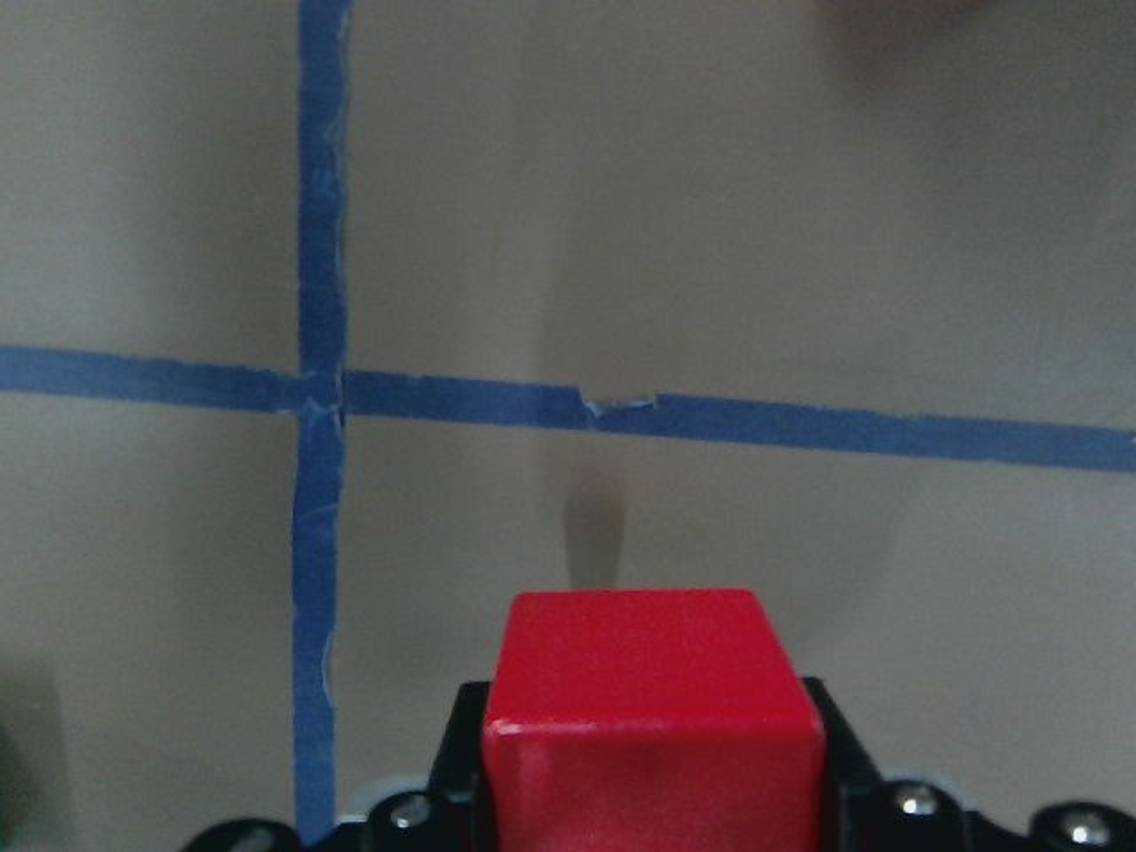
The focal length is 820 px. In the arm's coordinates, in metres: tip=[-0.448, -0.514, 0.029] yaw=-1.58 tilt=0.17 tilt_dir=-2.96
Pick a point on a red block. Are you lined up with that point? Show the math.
Red block: at (652, 723)
Spot straight below the gripper: (636, 724)
Offset right in the picture: about 0.000 m
Offset up in the picture: about 0.020 m
Picture right, in the arm's axes = (cos(yaw), sin(yaw)) = (cos(-1.58), sin(-1.58)) = (-0.009, -1.000)
Picture up, in the arm's axes = (-sin(yaw), cos(yaw)) = (1.000, -0.009)
Move = offset right * picture right + offset up * picture up = 0.000 * (-0.009, -1.000) + 0.020 * (1.000, -0.009) = (0.020, 0.000) m
New position = tip + move = (-0.448, -0.514) + (0.020, 0.000) = (-0.428, -0.514) m
Distance to move = sqrt(0.020^2 + 0.000^2) = 0.02000 m
Lined up (within 0.02 m)? 0.02000 >= 0.02, so no
